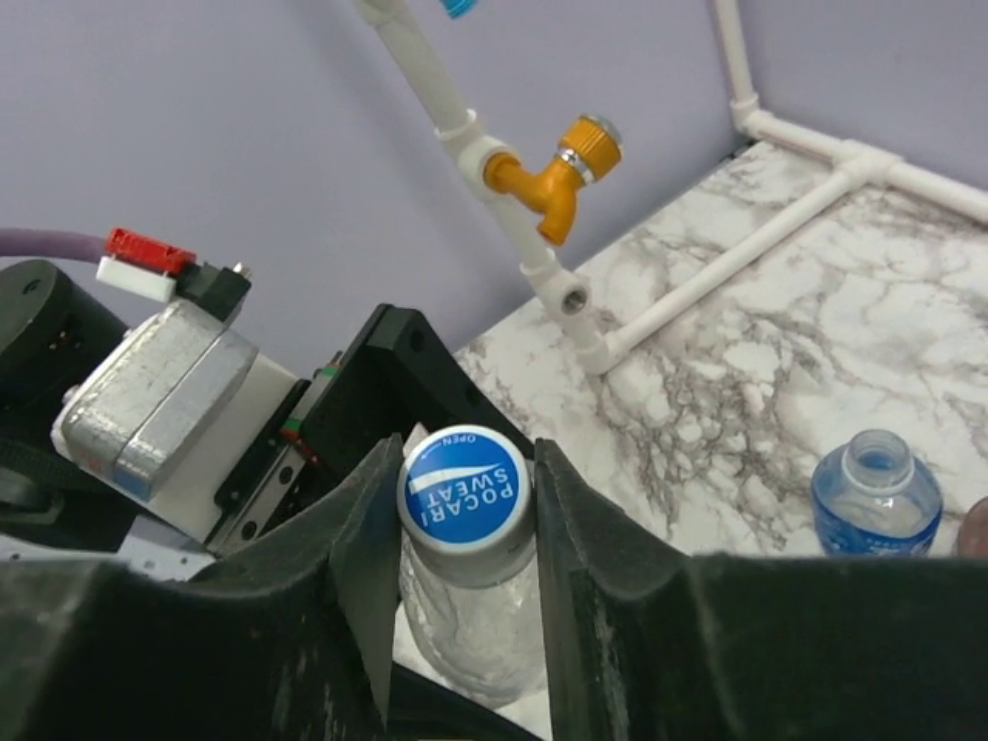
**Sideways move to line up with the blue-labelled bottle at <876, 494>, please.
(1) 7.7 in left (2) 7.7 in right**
2

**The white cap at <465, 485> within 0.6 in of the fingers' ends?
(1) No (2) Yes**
1

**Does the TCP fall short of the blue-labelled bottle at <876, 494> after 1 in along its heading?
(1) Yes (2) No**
1

